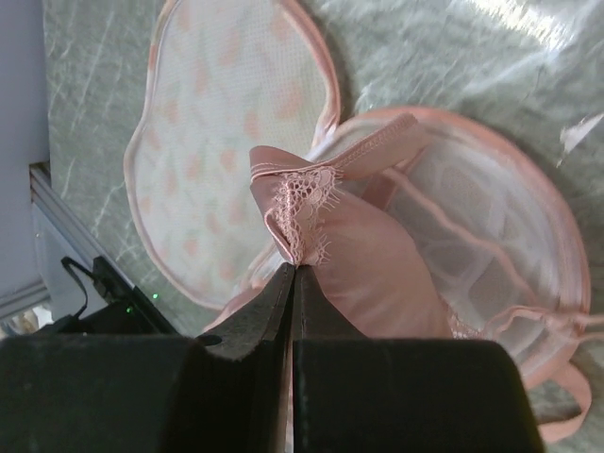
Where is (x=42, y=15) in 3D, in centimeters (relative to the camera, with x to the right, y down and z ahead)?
(-30.0, -23.5, 41.3)

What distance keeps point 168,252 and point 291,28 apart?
0.275 meters

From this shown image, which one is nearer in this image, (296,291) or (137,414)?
(137,414)

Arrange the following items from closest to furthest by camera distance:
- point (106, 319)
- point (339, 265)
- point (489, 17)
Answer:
point (339, 265) → point (489, 17) → point (106, 319)

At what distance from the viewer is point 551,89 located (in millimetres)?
173

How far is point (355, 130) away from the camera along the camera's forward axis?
21.1cm

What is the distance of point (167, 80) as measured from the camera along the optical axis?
324mm

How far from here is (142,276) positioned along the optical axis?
481 millimetres

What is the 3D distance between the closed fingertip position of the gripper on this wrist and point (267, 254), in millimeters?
164

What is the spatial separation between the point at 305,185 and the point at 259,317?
0.063 m

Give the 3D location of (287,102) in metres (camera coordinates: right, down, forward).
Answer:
(-0.015, -0.086, 0.260)

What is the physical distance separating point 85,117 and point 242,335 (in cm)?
45.9

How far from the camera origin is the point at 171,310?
46.2cm

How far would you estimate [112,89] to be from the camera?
0.380 m

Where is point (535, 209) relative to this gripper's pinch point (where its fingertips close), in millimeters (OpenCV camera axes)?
(114, -26, 28)

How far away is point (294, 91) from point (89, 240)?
43.7 centimetres

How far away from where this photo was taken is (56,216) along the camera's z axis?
57.6 centimetres

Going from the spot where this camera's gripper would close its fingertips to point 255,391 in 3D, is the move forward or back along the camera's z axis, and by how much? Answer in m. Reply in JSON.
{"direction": "back", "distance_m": 0.097}

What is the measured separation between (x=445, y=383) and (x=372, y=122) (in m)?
0.188

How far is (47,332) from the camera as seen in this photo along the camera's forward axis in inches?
16.48

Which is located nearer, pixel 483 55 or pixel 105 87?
pixel 483 55

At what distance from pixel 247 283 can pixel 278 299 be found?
24.2 cm

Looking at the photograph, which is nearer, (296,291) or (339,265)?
(296,291)

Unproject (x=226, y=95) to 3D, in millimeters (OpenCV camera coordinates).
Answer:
(-65, -101, 291)

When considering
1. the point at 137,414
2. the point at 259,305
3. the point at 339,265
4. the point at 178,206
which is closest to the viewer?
the point at 137,414

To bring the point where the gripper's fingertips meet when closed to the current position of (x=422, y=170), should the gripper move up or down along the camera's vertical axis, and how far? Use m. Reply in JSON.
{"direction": "up", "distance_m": 0.050}

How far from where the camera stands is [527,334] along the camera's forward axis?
192 millimetres
